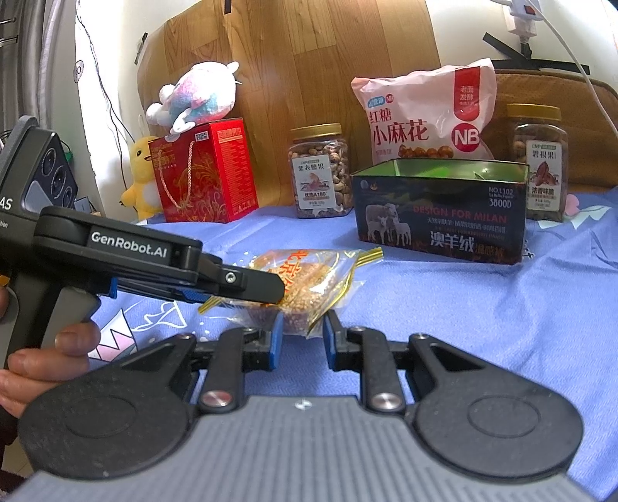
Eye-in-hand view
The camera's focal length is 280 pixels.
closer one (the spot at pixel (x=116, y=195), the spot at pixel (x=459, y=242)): The spot at pixel (x=459, y=242).
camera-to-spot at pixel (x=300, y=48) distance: 455 mm.
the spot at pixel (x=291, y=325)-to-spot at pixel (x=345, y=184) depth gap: 327 mm.
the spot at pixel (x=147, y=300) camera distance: 289 mm.
